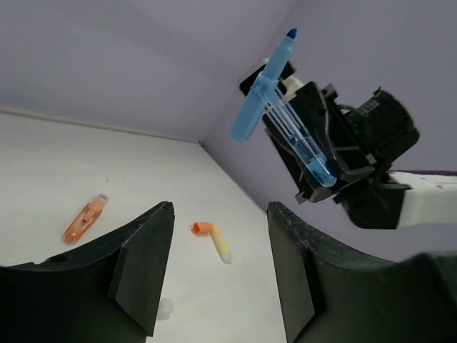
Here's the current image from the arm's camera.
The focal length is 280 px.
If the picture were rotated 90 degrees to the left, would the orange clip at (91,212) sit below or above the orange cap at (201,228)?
below
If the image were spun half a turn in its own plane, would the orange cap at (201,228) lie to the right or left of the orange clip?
left
